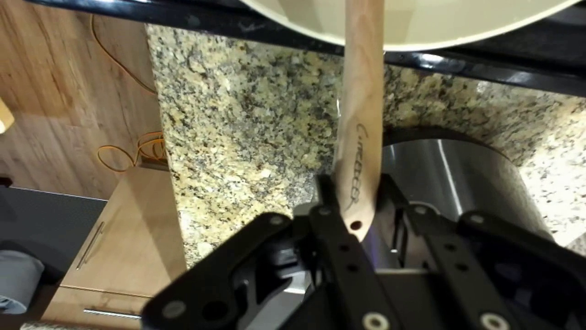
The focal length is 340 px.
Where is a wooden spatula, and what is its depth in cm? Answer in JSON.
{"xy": [357, 159], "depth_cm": 15.9}
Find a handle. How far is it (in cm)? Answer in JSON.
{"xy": [98, 232], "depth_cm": 134.5}
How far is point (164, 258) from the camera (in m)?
1.305
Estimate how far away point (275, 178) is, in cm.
45.7
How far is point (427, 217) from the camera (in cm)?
12.3
